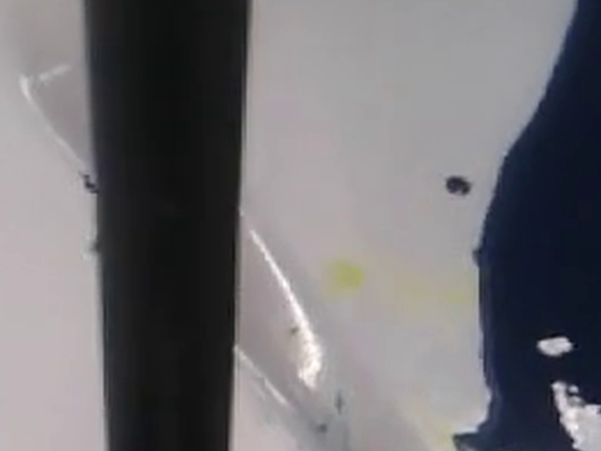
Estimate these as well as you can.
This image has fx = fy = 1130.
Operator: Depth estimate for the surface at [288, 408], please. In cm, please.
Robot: Its depth is about 20.0 cm.
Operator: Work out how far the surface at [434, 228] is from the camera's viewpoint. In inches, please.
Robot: Roughly 6.4 in.
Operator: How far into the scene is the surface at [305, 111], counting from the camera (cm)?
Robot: Roughly 15.5 cm from the viewpoint.
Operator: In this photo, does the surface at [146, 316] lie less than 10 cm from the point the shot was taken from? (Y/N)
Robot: Y
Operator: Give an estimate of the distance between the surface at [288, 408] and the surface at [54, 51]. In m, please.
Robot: About 0.080 m.
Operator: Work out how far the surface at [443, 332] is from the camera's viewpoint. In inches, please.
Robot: That's 7.0 in.
